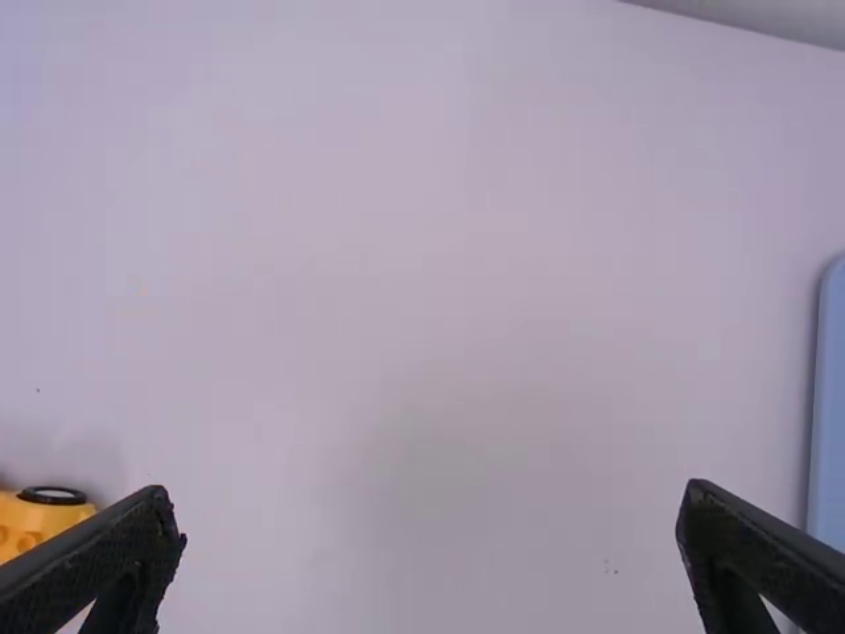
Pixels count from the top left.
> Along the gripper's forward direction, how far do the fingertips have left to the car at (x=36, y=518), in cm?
9.6 cm ahead.
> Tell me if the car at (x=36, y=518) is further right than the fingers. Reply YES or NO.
NO
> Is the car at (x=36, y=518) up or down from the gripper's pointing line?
It's down in the gripper's frame.
